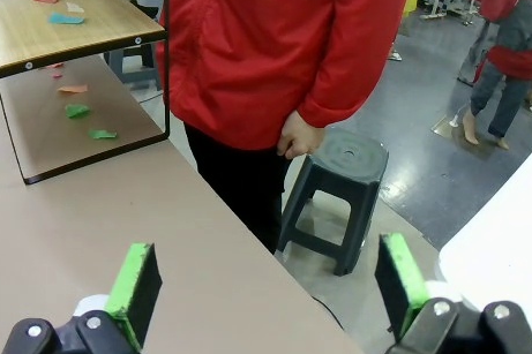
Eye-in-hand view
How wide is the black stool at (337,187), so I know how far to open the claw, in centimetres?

Approximately 27.3 centimetres.

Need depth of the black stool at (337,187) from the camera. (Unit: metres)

Somewhere near 1.265 metres.

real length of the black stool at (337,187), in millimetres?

Around 424 millimetres, longest side.

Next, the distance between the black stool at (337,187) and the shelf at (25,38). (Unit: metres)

That's roughly 1.031 metres.

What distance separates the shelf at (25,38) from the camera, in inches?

That's 17.0 inches.

